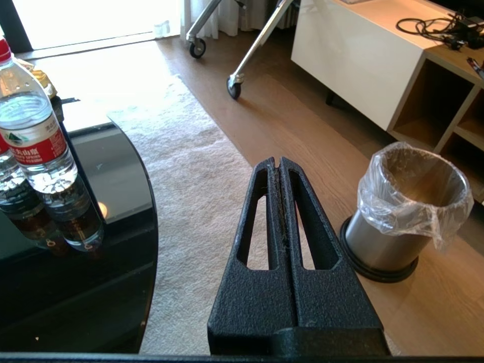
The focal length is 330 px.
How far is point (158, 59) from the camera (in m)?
1.67
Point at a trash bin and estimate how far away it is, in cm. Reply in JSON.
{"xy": [406, 182], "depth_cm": 87.3}
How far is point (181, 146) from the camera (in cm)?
123.1
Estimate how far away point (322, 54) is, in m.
1.36
